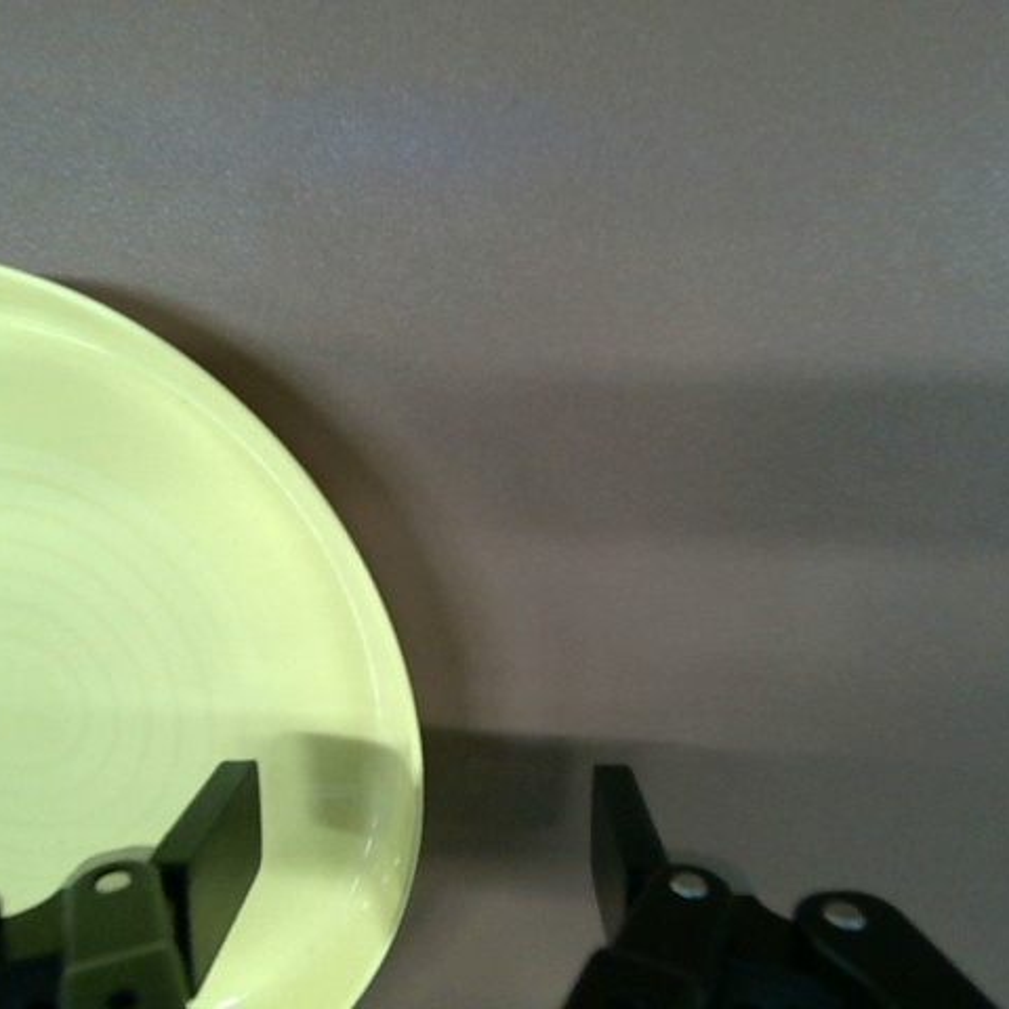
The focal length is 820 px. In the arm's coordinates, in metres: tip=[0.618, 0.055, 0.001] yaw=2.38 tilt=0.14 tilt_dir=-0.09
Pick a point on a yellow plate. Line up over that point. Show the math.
Yellow plate: at (87, 593)
Going straight down, the gripper lands at: (433, 803)
Gap right in the image ≈ -0.069 m
Gap up in the image ≈ 0.043 m
Image right, in the arm's axes = (cos(yaw), sin(yaw)) = (cos(2.38), sin(2.38)) = (-0.724, 0.690)
Image up, in the arm's axes = (-sin(yaw), cos(yaw)) = (-0.690, -0.724)
Move = gap right * image right + gap up * image up = -0.069 * (-0.724, 0.690) + 0.043 * (-0.690, -0.724) = (0.020, -0.079) m
Target = tip + move = (0.618, 0.055) + (0.020, -0.079) = (0.638, -0.024) m
Distance to move = sqrt(0.020^2 + (-0.079)^2) = 0.081 m
Lined up already (within 0.02 m)? 0.081 >= 0.02, so no
